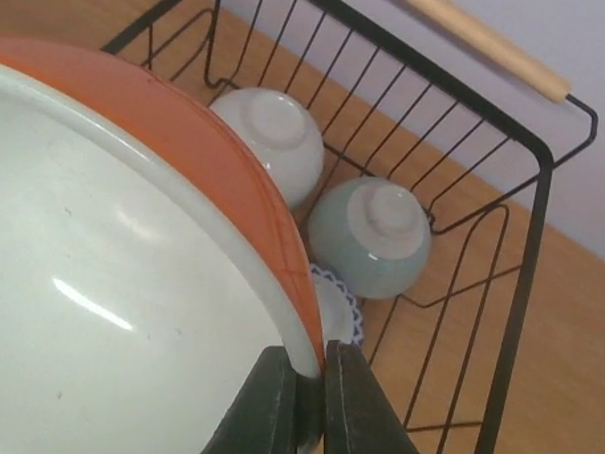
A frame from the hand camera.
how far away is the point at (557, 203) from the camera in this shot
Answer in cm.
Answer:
~56.8 cm
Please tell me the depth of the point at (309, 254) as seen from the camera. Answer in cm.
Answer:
~45.7 cm
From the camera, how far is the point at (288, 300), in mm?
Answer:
~81 mm
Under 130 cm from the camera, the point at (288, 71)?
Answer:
yes
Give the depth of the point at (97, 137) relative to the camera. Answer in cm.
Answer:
~6.9 cm
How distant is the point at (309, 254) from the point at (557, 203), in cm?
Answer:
~30.0 cm
